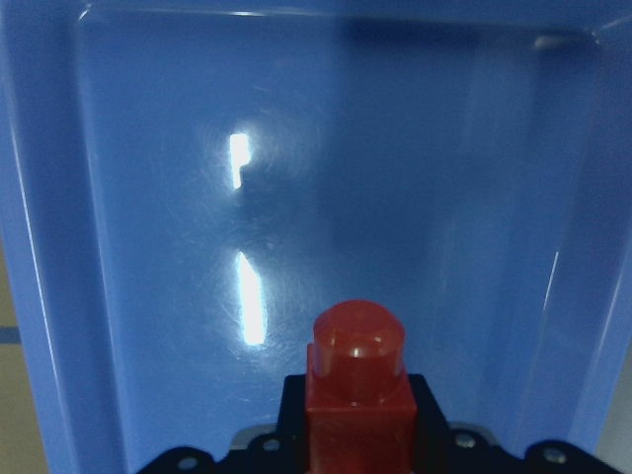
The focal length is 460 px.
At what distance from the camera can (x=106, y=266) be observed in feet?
0.698

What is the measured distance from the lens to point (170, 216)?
206mm

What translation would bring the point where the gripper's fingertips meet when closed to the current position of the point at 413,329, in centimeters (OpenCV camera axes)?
(3.5, -1.2, 6.8)

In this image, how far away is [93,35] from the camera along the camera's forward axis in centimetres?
17.9

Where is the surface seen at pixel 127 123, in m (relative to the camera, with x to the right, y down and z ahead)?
(-0.080, -0.048, 0.191)

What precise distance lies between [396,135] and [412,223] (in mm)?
41

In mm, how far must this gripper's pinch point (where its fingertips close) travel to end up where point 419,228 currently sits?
87

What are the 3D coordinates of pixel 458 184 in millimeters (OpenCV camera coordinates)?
(62, -24, 204)

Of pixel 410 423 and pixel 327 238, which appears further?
pixel 327 238

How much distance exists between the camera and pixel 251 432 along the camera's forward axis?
116 millimetres

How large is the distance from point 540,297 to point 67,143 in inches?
8.85

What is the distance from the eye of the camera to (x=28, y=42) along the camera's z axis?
16.4cm

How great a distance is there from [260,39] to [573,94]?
0.131 meters

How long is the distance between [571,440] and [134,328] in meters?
0.218

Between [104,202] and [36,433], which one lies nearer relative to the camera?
[104,202]

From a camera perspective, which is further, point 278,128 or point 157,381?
point 157,381

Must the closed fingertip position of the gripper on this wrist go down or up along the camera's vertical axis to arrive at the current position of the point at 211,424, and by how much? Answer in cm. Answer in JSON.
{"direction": "down", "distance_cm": 4.2}

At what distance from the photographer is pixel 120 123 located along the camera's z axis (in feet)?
0.628

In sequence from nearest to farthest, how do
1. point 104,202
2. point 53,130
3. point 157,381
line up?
1. point 53,130
2. point 104,202
3. point 157,381

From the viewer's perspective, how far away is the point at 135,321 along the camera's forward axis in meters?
0.223

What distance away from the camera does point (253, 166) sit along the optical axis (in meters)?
0.199

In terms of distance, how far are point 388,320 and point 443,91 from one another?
10.8 cm

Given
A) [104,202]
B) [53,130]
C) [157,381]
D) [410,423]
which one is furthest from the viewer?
[157,381]

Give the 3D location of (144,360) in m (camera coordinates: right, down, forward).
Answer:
(-0.088, 0.062, 0.231)

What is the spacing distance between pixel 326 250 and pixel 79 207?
0.110 m

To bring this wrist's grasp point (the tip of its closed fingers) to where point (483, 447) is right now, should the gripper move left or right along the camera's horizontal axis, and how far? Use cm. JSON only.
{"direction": "right", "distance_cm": 2.6}

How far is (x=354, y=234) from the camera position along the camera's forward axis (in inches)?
8.30
